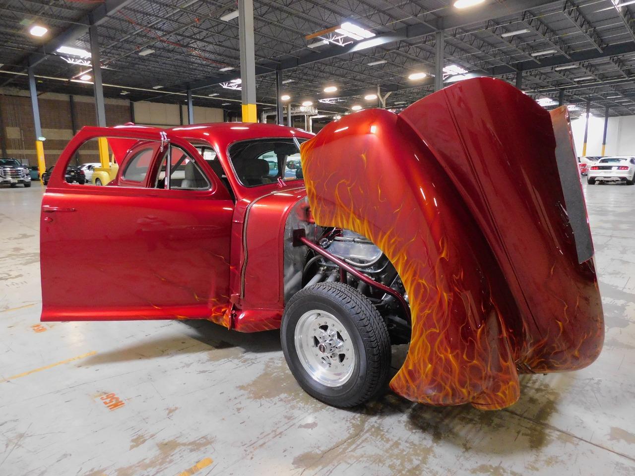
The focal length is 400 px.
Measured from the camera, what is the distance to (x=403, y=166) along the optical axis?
6.02ft

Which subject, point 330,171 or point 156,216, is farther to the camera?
point 156,216

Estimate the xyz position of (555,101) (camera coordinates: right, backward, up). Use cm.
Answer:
(1928, -3206, 1102)

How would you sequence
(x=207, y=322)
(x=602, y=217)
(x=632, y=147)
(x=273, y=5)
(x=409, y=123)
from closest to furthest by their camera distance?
(x=409, y=123) → (x=207, y=322) → (x=602, y=217) → (x=273, y=5) → (x=632, y=147)

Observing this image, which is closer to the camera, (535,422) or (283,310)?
(535,422)

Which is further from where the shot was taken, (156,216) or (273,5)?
(273,5)

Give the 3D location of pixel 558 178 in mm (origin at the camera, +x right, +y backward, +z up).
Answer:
(1113, -1832, 274)

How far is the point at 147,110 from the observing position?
1288 inches

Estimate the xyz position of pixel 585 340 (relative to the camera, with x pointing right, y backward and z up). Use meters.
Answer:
(1.36, -2.01, -0.52)

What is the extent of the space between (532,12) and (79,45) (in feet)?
62.3

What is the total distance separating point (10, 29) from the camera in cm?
1581

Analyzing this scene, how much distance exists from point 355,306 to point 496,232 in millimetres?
785

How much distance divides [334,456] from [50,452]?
55.1 inches

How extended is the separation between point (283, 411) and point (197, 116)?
118ft

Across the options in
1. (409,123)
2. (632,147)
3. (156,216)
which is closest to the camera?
(409,123)

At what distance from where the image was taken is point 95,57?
15023mm

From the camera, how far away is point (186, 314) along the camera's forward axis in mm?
2807

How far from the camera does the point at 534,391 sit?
245 cm

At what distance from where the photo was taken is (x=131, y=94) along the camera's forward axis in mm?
30453

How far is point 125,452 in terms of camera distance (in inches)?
76.9

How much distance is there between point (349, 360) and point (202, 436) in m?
0.87

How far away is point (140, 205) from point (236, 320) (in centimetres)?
102

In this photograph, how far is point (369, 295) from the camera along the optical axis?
2.53 metres
